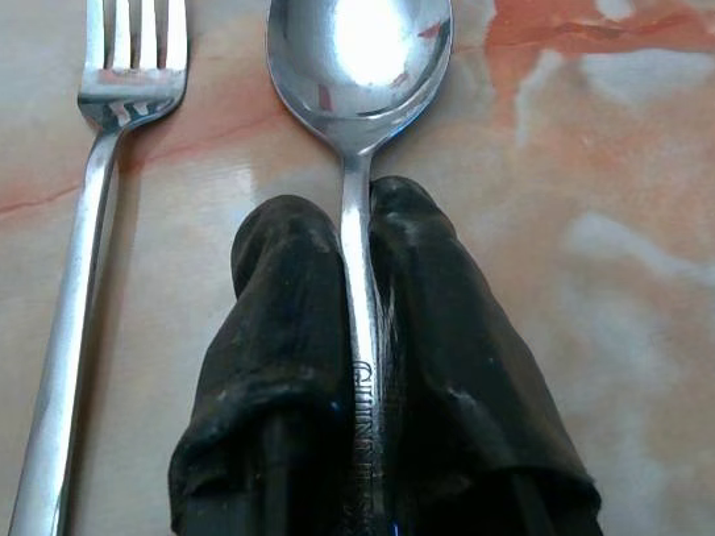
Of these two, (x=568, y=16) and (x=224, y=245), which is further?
(x=568, y=16)

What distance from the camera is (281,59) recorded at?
4.90 inches

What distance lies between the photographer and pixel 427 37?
4.84 inches

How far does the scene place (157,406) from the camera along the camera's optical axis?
85 mm

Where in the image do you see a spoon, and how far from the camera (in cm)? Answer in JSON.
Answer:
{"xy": [357, 48], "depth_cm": 12.1}

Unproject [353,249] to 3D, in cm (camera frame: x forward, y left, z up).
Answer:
(9.6, 0.1, 0.3)

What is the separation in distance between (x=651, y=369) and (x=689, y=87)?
3.11 inches

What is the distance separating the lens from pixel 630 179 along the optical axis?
0.390ft

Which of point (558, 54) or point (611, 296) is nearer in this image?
point (611, 296)

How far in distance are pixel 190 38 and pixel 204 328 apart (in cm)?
7.5

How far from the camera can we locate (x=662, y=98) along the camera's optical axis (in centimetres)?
13.2

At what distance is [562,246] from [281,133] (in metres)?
0.066

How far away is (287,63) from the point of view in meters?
0.124

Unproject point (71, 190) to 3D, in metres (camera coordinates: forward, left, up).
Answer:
(0.106, 0.059, 0.016)

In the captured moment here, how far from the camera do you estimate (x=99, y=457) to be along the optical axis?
0.266ft

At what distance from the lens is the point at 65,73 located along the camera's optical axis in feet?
0.399

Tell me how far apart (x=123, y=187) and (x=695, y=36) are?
0.149 metres

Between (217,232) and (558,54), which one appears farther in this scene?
(558,54)
